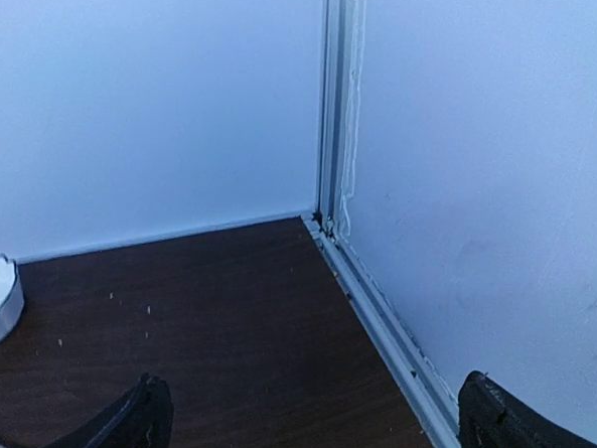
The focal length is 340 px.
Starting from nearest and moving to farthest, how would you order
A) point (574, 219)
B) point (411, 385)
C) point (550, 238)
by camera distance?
point (574, 219) < point (550, 238) < point (411, 385)

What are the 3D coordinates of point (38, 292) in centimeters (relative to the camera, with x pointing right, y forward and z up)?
(-33.9, 35.1, -9.1)

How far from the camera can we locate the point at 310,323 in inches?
13.51

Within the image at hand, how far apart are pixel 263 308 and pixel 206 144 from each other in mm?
221

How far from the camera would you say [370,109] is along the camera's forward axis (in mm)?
364

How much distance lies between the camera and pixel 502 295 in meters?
0.238

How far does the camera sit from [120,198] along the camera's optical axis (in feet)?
1.388

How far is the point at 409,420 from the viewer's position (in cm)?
25.2

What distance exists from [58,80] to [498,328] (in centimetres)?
53.2

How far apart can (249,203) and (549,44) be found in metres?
0.418

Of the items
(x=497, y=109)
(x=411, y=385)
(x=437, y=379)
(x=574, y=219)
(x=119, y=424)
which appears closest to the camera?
(x=119, y=424)

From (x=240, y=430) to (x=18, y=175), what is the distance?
1.376 feet

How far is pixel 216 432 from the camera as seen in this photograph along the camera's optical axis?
24.3cm

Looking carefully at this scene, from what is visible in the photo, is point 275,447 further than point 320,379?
No

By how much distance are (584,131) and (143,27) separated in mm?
430

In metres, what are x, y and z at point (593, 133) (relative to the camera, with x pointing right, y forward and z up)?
(0.174, 0.144, 0.053)

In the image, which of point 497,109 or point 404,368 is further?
point 404,368

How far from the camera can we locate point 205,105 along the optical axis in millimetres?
399

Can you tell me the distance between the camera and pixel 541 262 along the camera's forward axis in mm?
198

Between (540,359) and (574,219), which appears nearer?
(574,219)

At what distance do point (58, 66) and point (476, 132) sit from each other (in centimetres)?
45.1

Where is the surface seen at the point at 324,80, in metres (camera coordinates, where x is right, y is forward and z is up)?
(0.033, 0.415, 0.186)

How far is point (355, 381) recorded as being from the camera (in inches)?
11.33
